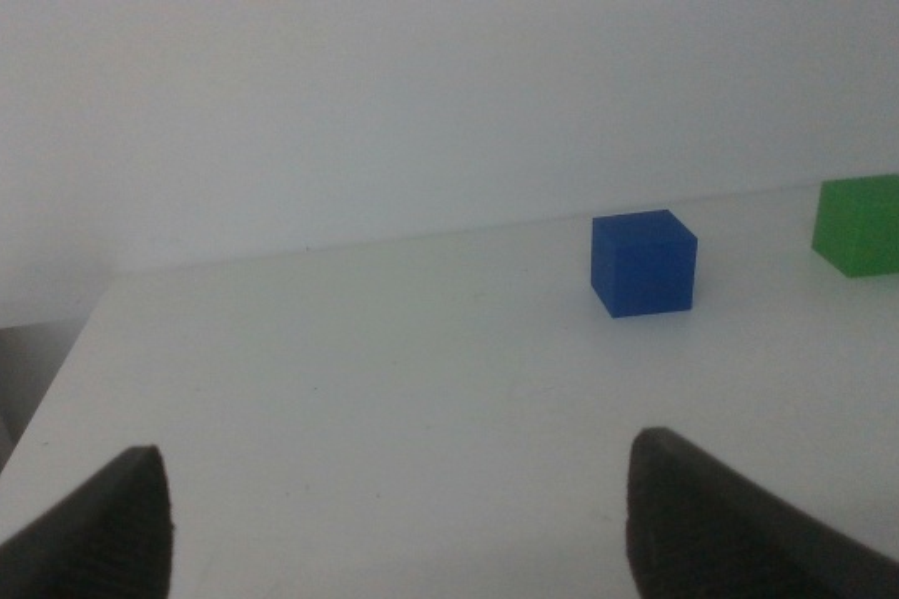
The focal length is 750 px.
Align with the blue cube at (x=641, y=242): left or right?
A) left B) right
B

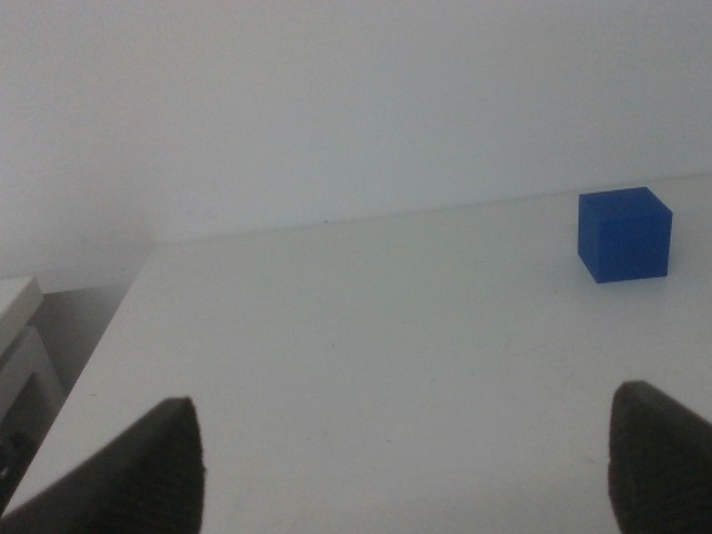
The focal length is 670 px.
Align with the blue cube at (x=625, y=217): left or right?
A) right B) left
A

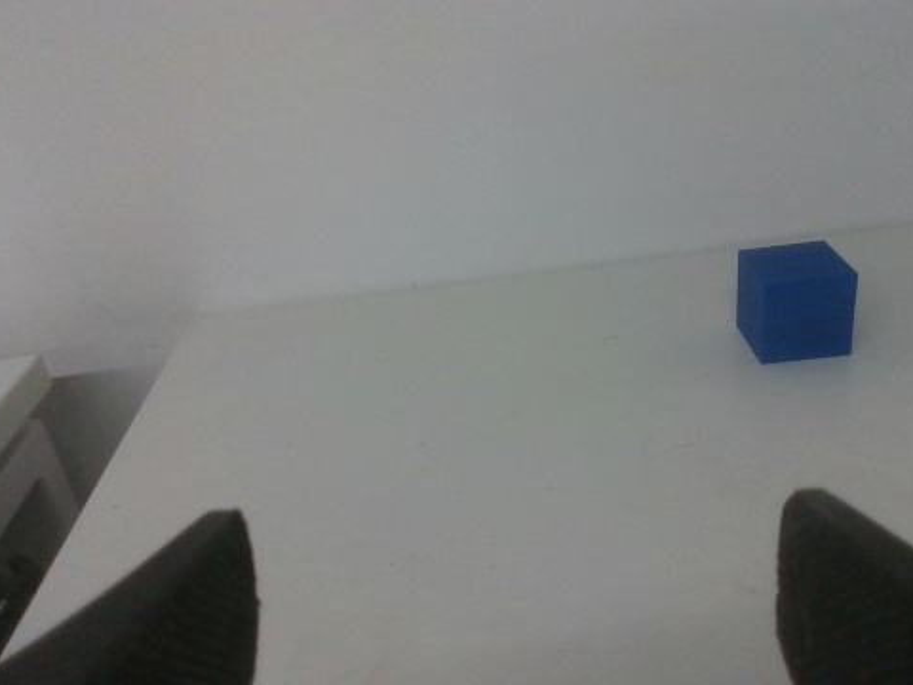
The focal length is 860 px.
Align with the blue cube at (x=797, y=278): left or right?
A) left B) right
B

